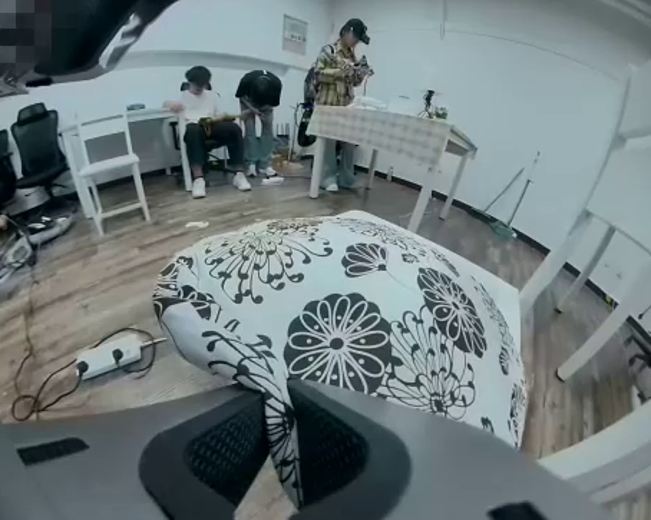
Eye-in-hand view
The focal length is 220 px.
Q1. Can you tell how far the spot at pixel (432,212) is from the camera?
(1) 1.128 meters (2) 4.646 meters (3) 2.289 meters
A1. (3) 2.289 meters

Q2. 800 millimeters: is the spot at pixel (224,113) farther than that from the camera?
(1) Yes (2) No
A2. (1) Yes

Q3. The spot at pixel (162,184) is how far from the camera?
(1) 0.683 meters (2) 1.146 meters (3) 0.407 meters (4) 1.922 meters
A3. (4) 1.922 meters

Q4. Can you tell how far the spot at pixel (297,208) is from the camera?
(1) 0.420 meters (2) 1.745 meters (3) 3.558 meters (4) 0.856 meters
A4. (2) 1.745 meters

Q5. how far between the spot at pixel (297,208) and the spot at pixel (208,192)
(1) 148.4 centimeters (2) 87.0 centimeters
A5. (2) 87.0 centimeters

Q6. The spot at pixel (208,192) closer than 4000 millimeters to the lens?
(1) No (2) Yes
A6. (2) Yes

